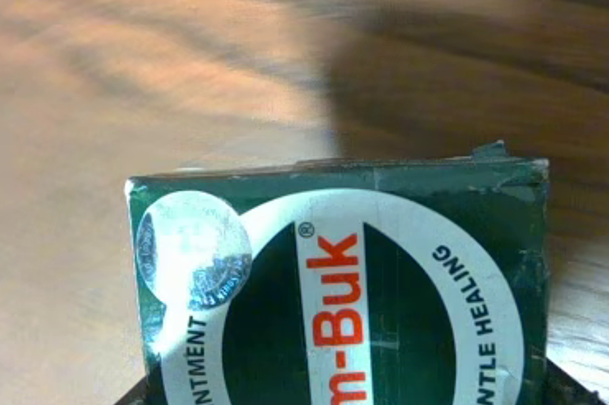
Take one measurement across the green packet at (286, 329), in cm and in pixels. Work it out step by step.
Real span ≈ 5.9 cm
Endpoints: (142, 331), (545, 327)
Span in pixels = √((545 − 142)² + (331 − 327)²) = 403 px
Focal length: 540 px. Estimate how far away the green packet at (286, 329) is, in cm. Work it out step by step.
Distance = focal length × real span / span in pixels = 540 × 5.9 / 403 = 7.9 cm
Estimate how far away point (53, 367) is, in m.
0.197
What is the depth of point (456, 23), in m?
0.114
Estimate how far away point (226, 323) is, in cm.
7.8
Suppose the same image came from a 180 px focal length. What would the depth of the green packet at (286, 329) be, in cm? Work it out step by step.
Distance = focal length × real span / span in pixels = 180 × 5.9 / 403 = 2.6 cm
